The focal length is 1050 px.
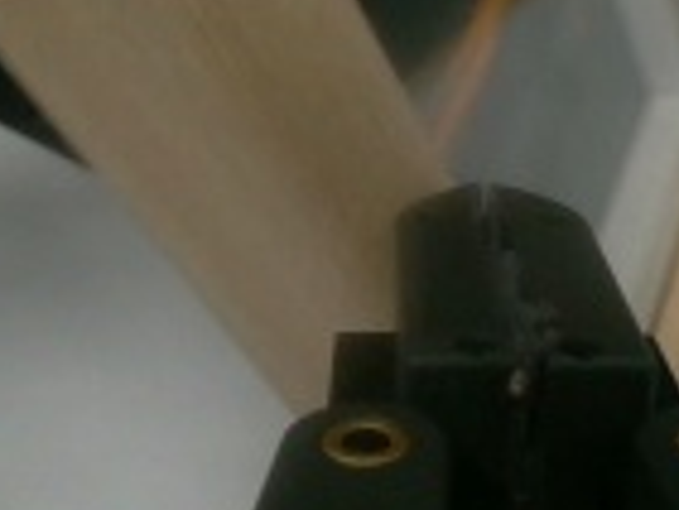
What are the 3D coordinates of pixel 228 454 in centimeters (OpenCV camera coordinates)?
(-1.9, 3.5, 18.6)

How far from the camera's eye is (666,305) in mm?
172

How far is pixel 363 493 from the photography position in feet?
0.226

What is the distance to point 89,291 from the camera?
210mm

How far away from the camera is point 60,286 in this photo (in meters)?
0.212

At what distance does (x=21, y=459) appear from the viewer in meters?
0.189

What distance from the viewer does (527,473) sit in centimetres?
8.1

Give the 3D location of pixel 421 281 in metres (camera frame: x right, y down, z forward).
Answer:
(0.007, 0.002, 0.090)

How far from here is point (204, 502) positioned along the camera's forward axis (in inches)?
7.11

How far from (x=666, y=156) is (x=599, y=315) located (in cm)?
11.4

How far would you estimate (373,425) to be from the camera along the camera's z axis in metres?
0.076

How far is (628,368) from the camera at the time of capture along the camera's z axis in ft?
0.254

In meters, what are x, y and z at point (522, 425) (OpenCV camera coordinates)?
(0.014, 0.013, 0.080)
